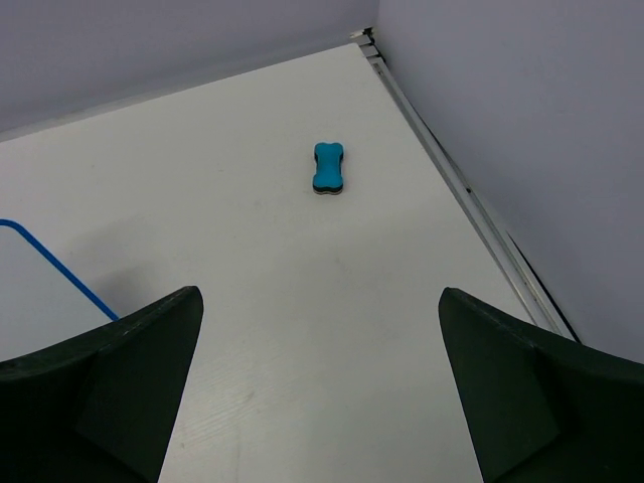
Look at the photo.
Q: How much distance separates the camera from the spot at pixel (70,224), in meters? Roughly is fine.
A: 0.51 meters, roughly.
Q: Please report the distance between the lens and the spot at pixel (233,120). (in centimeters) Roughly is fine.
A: Roughly 58 centimeters from the viewpoint.
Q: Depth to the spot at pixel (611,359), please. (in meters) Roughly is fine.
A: 0.08 meters or so.
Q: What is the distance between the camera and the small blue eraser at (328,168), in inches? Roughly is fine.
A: Approximately 20 inches.
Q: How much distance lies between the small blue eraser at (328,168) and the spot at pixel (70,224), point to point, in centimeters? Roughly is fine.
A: Best guess: 34 centimeters.
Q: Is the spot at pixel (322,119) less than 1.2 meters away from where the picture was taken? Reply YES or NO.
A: YES
